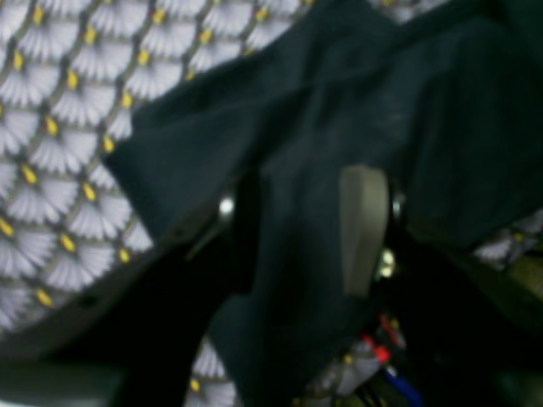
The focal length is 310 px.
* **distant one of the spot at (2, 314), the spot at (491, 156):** The spot at (491, 156).
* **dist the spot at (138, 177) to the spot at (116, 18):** 9.2 cm.
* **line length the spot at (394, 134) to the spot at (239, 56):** 10.4 cm.
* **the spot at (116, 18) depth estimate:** 18.1 cm.
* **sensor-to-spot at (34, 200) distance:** 16.5 cm.
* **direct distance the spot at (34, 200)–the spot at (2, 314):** 5.6 cm.
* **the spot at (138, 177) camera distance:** 16.7 cm.
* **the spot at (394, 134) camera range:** 18.0 cm.
